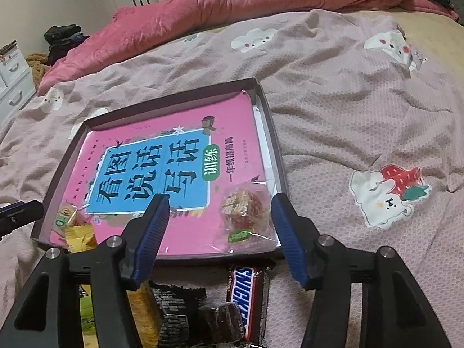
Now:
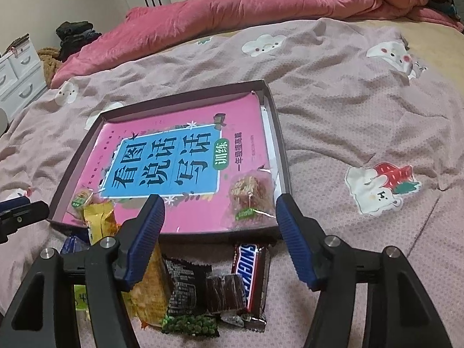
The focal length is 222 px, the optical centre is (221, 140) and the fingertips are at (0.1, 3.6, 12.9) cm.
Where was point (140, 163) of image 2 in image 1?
[125, 175]
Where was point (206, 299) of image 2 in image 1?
[199, 331]
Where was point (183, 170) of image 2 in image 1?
[170, 182]
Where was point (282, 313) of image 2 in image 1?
[283, 339]
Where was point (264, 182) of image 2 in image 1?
[259, 196]
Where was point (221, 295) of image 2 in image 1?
[215, 329]
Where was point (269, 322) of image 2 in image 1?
out of view
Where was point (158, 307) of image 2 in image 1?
[148, 338]
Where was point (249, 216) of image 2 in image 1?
[243, 238]
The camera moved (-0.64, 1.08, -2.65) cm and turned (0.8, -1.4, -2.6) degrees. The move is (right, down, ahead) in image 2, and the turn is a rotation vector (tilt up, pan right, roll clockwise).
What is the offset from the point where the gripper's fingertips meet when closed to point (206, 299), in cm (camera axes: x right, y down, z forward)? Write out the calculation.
In image 1: (199, 331)
Lens distortion: too large to triangulate
Depth by eye ~ 13.7 cm
Right of the camera ~ -1.2 cm
Down from the camera ~ 12.2 cm
From the fingertips = (right, down, depth) - fingertips = (-1.2, 12.2, 13.7) - (0.1, 3.6, 12.9) = (-1.3, 8.6, 0.8) cm
Would closing now pinch that exact spot? no
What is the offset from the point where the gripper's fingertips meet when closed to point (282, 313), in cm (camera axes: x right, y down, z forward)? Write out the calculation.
In image 1: (283, 339)
Lens distortion: too large to triangulate
Depth by eye ~ 12.7 cm
Right of the camera ~ 4.6 cm
Down from the camera ~ 13.3 cm
From the fingertips = (right, down, depth) - fingertips = (4.6, 13.3, 12.7) - (0.1, 3.6, 12.9) = (4.5, 9.7, -0.2) cm
Would closing now pinch that exact spot? no
